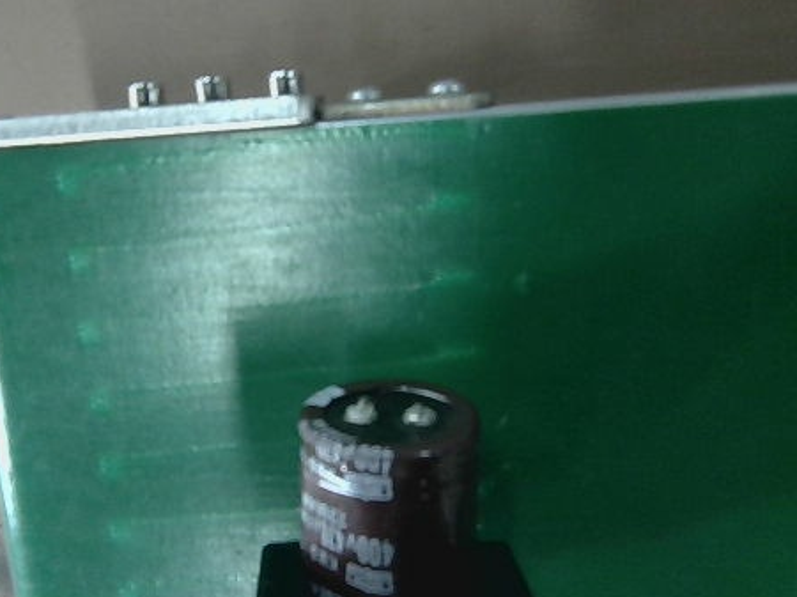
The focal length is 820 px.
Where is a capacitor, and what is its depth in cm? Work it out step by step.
Location: (388, 447)
Opposite edges: (303, 551), (466, 551)
Span in the image = 466 - 303 = 163 px
Real span ≈ 2.7 cm
Distance = focal length * real span / span in the image = 820 * 2.7 / 163 = 13.6 cm
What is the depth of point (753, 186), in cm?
15.4
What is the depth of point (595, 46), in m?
0.21
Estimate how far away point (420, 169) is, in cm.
15.8
